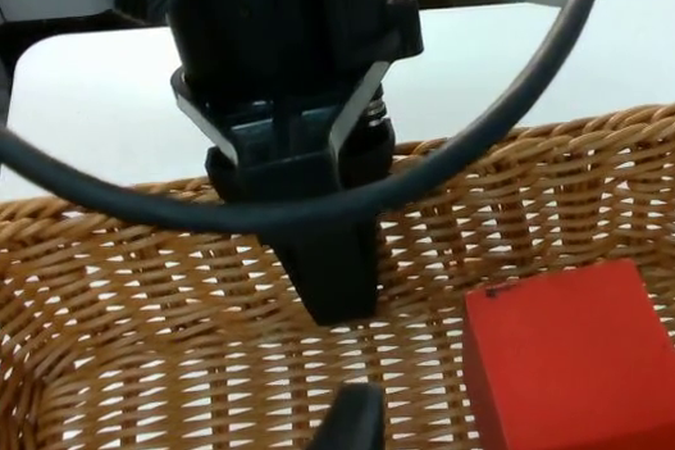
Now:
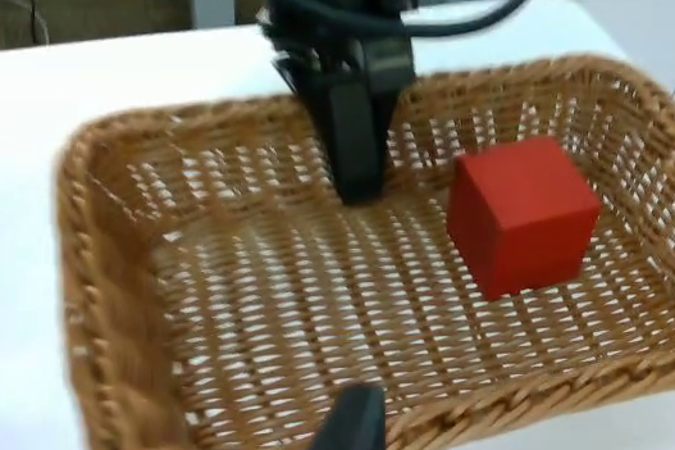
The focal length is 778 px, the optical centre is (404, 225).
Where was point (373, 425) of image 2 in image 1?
on the gripper
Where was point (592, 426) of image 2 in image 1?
out of view
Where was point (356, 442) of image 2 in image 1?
on the gripper
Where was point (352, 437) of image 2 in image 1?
on the gripper
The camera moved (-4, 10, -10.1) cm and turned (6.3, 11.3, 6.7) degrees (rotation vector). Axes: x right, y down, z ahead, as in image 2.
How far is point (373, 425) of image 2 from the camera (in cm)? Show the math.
Same point in image 1: it moves with the camera, so can't triangulate
Depth ~ 10.1 cm
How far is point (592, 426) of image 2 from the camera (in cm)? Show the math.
Same point in image 1: out of view, so can't triangulate
Depth ~ 55.2 cm
